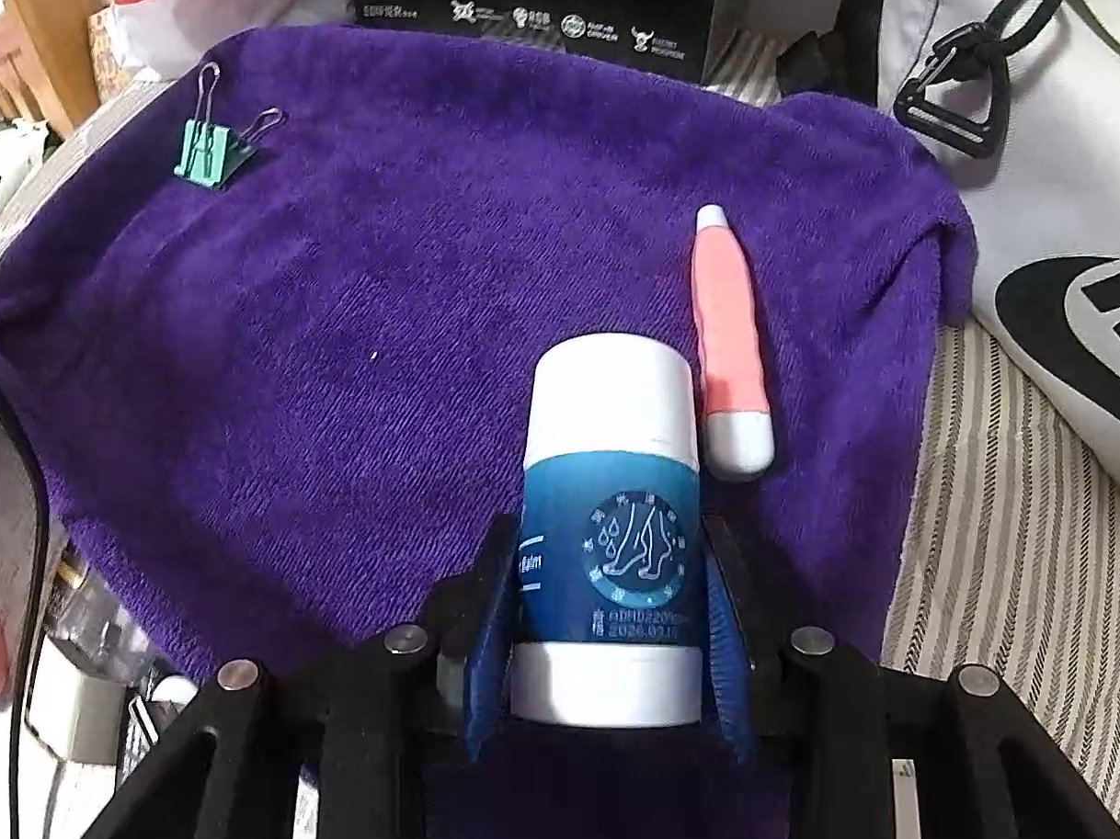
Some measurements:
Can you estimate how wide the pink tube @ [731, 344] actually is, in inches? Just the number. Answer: 0.6
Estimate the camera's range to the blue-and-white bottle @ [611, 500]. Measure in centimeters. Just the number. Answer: 9.6
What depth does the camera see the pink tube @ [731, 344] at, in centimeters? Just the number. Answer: 14.2
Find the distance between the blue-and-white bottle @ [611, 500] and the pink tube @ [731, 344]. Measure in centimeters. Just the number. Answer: 6.3
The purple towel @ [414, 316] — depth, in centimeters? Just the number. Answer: 15.6
